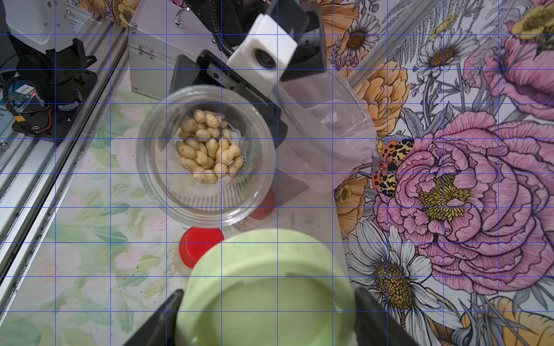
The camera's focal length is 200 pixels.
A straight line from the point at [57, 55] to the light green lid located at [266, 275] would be 49.0 centimeters long.
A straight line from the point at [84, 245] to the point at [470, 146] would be 77.6 centimeters long.
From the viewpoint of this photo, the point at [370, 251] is 58.6 centimeters away.
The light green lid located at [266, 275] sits 7.1 centimeters from the camera.
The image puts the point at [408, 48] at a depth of 63.9 centimeters.
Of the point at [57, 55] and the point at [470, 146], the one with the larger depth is the point at [470, 146].
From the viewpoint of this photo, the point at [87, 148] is 41.2 centimeters away.
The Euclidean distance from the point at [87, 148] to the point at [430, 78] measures 82.9 centimeters.
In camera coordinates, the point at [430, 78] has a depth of 55.8 centimeters.
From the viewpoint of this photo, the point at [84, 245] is 33.9 centimeters away.
